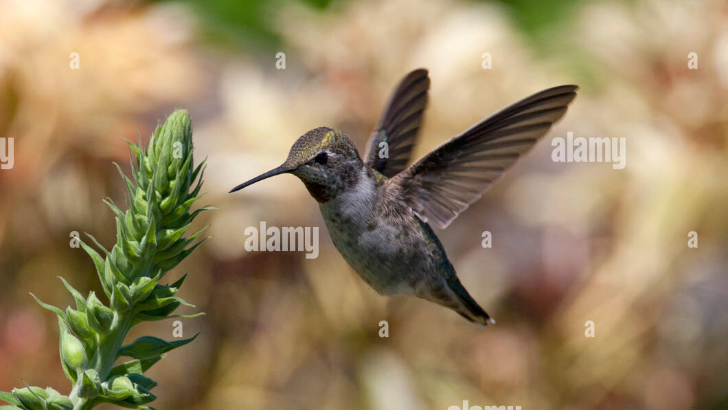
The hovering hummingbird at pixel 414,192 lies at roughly fourteen inches from the camera.
